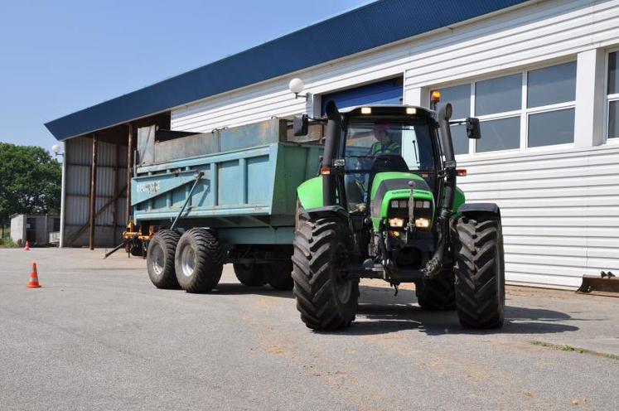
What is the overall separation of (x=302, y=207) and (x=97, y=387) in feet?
13.2

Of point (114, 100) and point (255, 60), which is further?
point (114, 100)

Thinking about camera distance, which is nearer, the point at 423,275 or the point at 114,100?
the point at 423,275

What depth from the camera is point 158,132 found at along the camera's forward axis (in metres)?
13.8

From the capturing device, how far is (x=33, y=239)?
135 feet

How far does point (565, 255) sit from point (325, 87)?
27.4ft

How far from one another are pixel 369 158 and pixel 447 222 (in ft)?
3.98

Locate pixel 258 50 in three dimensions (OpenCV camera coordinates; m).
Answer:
(-1.49, -4.54, 20.44)

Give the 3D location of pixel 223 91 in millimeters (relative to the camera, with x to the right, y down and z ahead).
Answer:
(-2834, -3747, 22875)

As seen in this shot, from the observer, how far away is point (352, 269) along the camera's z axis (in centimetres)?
765

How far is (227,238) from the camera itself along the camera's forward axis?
12.3 m

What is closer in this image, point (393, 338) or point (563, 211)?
point (393, 338)

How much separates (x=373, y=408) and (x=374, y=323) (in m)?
3.82

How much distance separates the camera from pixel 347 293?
25.9ft

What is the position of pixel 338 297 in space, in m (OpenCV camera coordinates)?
(0.31, 0.99, 7.55)

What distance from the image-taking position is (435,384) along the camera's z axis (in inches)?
208

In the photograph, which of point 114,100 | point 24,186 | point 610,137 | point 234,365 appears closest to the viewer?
point 234,365

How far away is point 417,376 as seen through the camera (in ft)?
18.3

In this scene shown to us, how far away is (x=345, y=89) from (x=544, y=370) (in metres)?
13.4

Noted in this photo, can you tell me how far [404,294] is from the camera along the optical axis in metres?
12.5

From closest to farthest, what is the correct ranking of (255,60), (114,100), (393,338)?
1. (393,338)
2. (255,60)
3. (114,100)

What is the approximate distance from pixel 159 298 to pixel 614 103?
28.2 ft

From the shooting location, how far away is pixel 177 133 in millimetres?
14344
